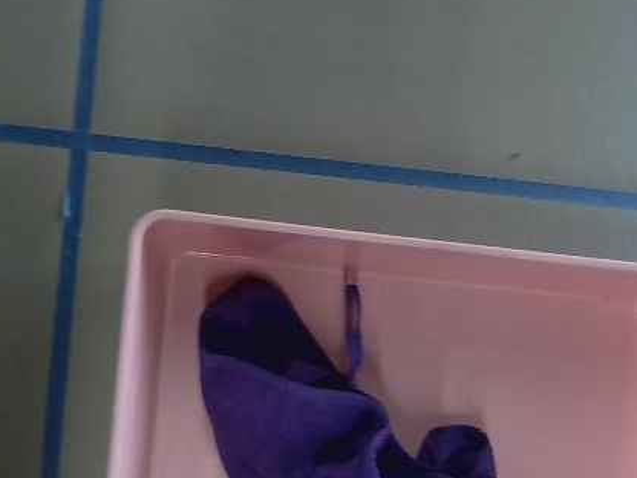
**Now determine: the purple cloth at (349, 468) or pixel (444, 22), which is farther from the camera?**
Out of the purple cloth at (349, 468) and pixel (444, 22), the one further from the camera is pixel (444, 22).

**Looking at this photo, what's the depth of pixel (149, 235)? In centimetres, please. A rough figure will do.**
Pixel (149, 235) sits 32 cm from the camera.

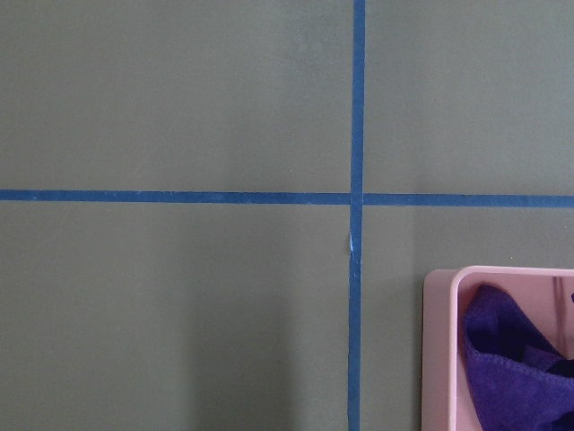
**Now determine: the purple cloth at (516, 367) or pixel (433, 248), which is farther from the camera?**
Out of the purple cloth at (516, 367) and pixel (433, 248), the one further from the camera is pixel (433, 248).

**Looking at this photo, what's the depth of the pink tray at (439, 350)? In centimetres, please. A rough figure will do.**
The pink tray at (439, 350) sits 28 cm from the camera.

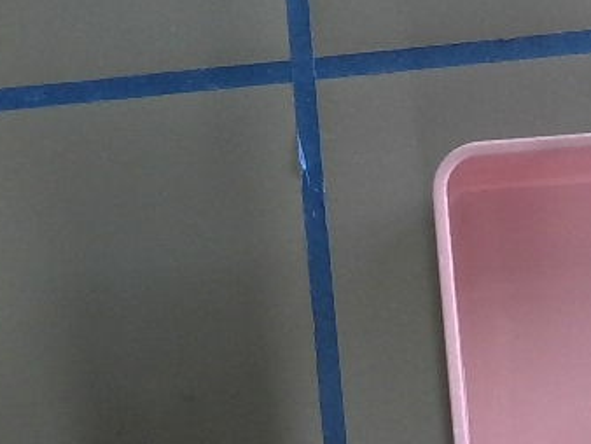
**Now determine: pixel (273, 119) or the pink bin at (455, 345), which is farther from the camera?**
Out of pixel (273, 119) and the pink bin at (455, 345), the one further from the camera is pixel (273, 119).

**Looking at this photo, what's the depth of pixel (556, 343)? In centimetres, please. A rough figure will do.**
Pixel (556, 343) sits 34 cm from the camera.

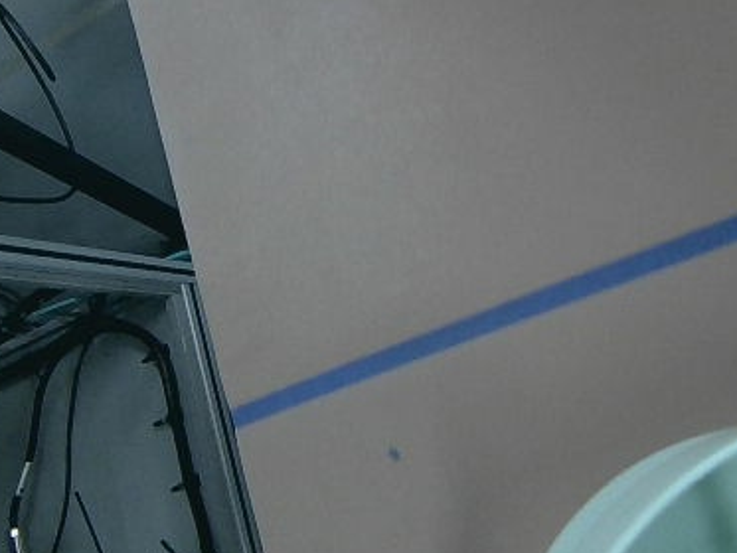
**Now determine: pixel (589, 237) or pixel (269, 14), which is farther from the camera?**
Out of pixel (589, 237) and pixel (269, 14), the one further from the camera is pixel (269, 14).

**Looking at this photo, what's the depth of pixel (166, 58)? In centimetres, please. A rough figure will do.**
Pixel (166, 58) sits 49 cm from the camera.

